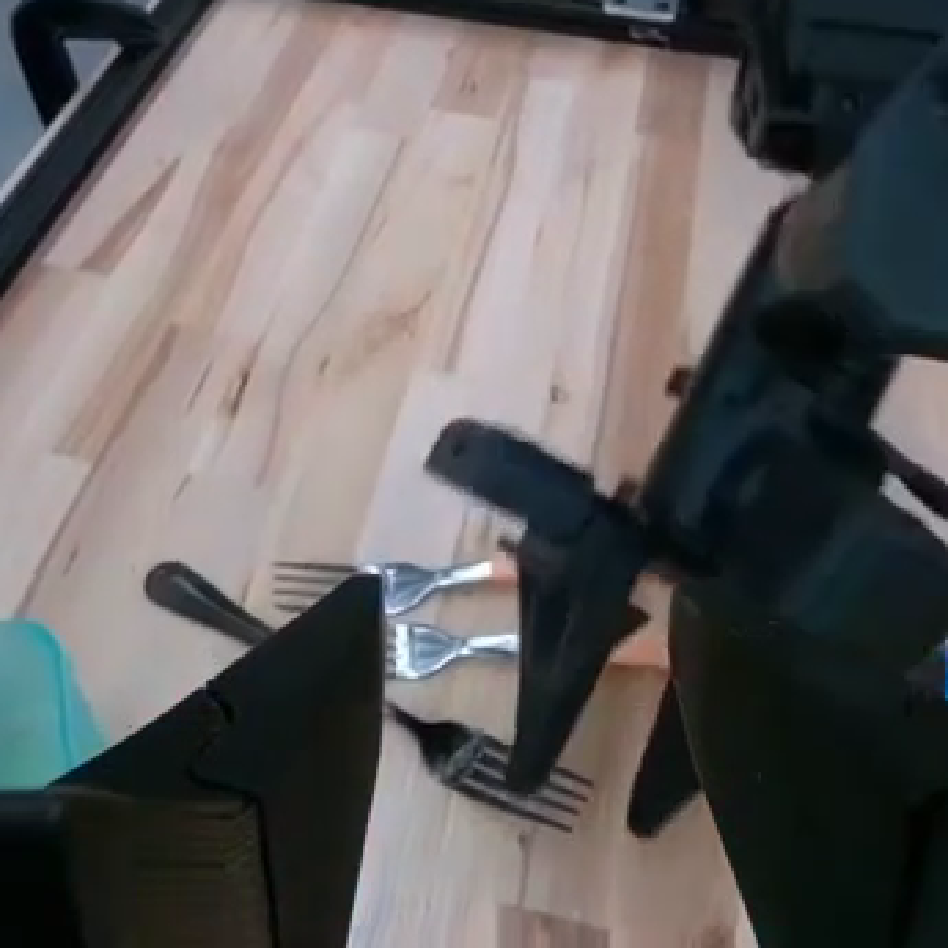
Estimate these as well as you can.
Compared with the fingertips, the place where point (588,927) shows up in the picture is lower.
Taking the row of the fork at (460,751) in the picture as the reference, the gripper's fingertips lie above it.
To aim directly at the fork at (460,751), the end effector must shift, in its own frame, down.
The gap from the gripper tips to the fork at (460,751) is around 25.7 centimeters.
